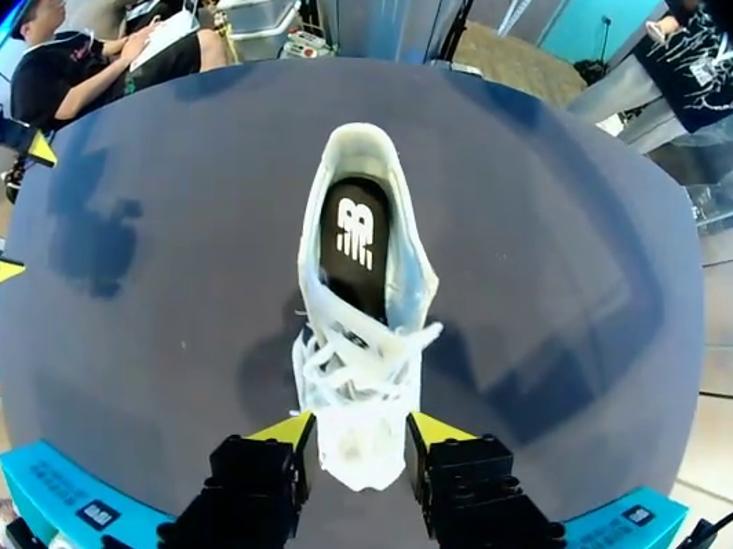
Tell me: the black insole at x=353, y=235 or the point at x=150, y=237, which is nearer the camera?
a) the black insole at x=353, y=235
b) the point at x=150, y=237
a)

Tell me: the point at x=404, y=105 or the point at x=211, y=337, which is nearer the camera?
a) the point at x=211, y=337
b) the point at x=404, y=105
a)

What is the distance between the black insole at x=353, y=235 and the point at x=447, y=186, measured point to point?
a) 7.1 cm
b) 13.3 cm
b)

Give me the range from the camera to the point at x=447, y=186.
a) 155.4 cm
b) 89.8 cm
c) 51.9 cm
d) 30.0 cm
d)

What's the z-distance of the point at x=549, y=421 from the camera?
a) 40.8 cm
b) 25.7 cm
b)

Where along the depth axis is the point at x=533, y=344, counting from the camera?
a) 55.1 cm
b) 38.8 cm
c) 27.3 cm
c)

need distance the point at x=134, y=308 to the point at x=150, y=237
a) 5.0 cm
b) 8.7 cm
b)

